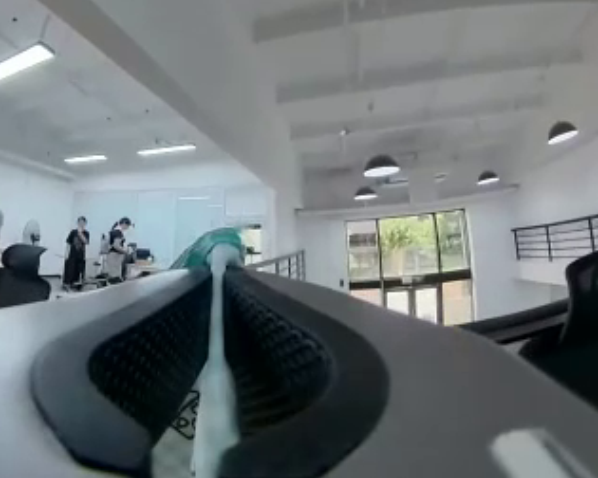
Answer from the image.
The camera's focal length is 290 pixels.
Is pixel (x=409, y=84) more distant from the camera than 590 centimetres?
no
I want to know how far pixel (x=56, y=2) is from the camera. (in centimeters)
59 centimetres
Depth estimate for pixel (x=109, y=169), please. (in centimeters)
554 centimetres
